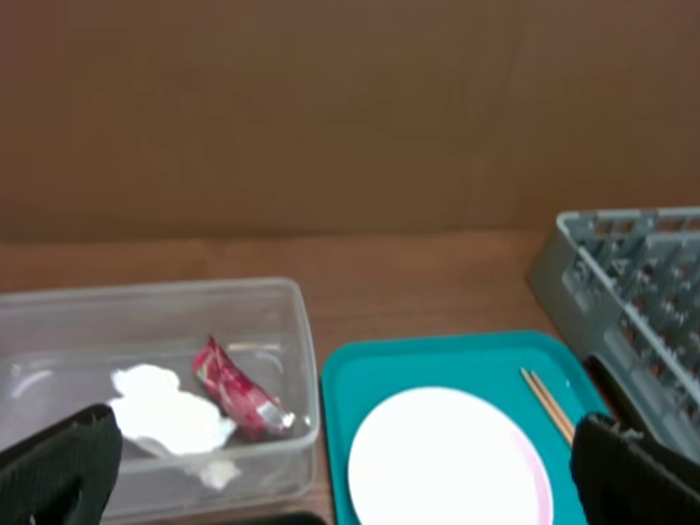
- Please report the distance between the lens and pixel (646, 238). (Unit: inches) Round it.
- 26 inches
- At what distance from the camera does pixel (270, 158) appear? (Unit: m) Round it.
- 0.62 meters
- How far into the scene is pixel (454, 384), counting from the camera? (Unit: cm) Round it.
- 53 centimeters
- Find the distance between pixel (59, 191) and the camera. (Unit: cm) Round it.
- 61 centimeters
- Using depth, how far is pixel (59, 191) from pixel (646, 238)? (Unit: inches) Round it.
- 32 inches
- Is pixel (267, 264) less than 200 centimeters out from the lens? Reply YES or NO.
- YES
